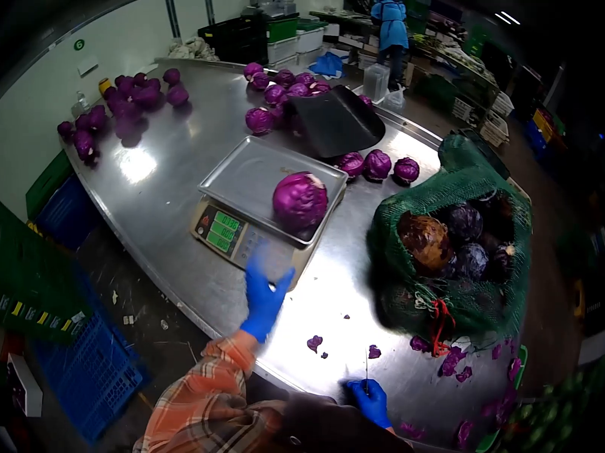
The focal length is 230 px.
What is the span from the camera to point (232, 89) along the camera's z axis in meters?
2.202

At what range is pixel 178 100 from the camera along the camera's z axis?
878 millimetres

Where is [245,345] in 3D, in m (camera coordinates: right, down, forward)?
(-0.094, 0.201, 0.346)

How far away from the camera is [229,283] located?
1.836 feet

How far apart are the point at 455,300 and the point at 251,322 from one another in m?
0.439

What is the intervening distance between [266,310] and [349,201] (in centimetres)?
43.9

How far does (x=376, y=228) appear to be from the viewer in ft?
1.908

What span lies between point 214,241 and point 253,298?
0.794 feet

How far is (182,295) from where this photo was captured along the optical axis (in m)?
0.535

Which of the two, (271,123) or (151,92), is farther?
(151,92)

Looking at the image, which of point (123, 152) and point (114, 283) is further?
point (114, 283)

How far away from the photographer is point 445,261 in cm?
40.2

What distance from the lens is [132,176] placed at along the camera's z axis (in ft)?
2.327

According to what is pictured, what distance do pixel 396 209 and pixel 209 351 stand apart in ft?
1.630

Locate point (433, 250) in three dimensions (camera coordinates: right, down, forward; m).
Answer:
(0.249, 0.046, 0.392)

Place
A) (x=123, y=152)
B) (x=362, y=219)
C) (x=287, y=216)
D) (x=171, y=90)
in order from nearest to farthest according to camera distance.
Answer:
(x=287, y=216) < (x=362, y=219) < (x=123, y=152) < (x=171, y=90)

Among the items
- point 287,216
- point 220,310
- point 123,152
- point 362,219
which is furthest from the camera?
point 123,152

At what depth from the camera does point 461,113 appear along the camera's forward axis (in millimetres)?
2298

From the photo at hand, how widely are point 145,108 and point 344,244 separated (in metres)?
1.154

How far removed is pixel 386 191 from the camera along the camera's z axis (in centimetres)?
75.0

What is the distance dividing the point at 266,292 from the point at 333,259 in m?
0.253

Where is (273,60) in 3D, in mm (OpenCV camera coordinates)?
(-281, -1821, 2069)

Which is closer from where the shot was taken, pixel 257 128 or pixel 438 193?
pixel 438 193
